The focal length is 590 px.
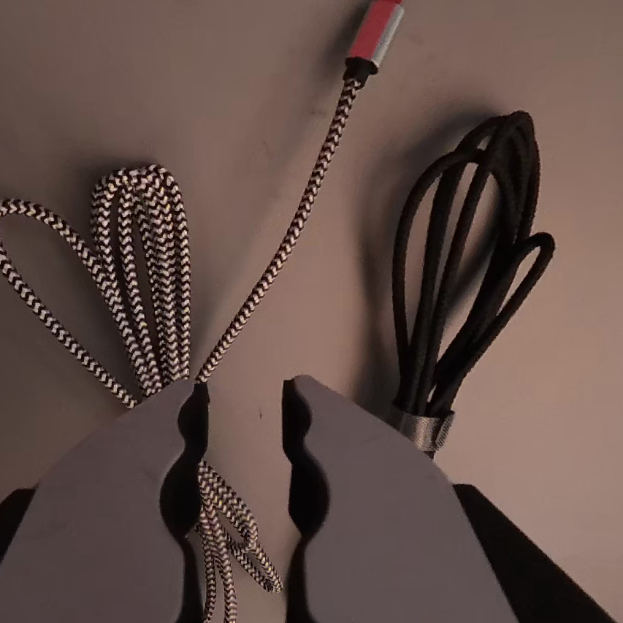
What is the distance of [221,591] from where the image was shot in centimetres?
21.6

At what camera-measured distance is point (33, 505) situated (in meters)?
0.085

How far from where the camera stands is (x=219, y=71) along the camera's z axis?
0.180 m

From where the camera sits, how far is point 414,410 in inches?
7.94

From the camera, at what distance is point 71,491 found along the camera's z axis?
88mm

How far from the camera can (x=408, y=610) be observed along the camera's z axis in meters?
0.070
